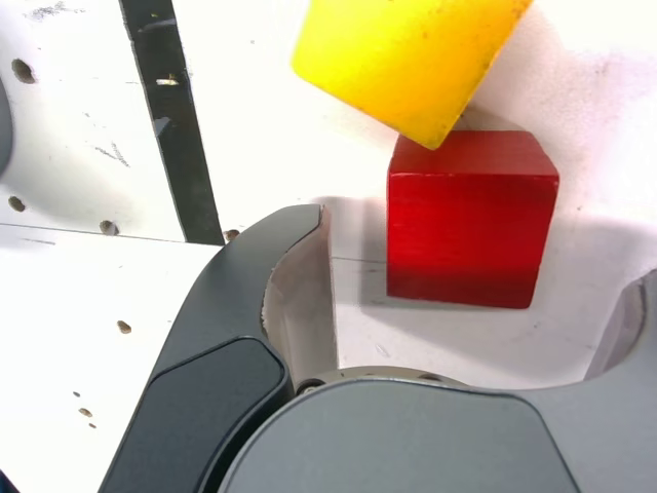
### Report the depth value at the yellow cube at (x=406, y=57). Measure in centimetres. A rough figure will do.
around 9 cm

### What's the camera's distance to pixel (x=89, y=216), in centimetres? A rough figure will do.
around 19 cm

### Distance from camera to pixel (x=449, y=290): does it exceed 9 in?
nope

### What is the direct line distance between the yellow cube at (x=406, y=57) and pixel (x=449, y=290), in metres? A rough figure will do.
around 0.06 m

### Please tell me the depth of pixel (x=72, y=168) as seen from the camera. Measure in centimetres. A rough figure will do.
around 18 cm

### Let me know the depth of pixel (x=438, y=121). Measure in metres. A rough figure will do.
around 0.09 m

